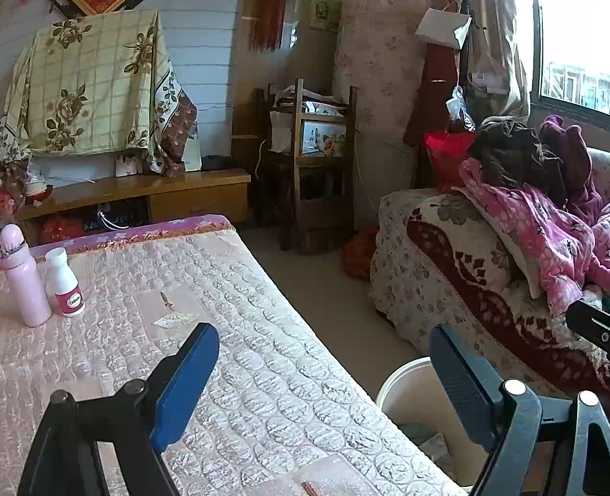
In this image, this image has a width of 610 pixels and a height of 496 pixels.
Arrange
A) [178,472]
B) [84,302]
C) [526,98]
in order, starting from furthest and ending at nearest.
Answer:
[526,98] > [84,302] > [178,472]

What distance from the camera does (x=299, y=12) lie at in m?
1.50

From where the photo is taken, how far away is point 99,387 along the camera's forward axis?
0.876 ft

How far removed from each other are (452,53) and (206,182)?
1.44 metres

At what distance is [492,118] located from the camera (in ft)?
3.77

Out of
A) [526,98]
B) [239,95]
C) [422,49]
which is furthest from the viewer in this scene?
[239,95]

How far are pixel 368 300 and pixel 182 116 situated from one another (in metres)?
1.33

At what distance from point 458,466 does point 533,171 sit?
31.31 inches

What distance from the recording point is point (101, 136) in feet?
3.91

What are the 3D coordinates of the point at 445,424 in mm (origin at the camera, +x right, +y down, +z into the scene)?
(296, 382, 494)

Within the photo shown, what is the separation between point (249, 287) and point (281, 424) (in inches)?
10.73

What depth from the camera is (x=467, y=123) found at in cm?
111.2

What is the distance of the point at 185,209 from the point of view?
1.42 metres

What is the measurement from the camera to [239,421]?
0.27 meters

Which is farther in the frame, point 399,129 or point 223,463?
point 399,129

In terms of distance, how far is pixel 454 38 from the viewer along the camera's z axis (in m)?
1.02

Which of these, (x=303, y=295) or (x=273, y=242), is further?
(x=273, y=242)

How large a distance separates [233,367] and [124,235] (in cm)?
53.2

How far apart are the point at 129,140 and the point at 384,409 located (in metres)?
1.53

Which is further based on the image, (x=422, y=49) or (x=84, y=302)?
(x=422, y=49)

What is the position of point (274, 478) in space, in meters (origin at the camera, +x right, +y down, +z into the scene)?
(-0.032, 0.214, 0.210)

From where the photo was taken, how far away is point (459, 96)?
109.1 cm

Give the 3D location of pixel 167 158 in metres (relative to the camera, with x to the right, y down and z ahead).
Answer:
(-0.738, -0.474, 1.392)
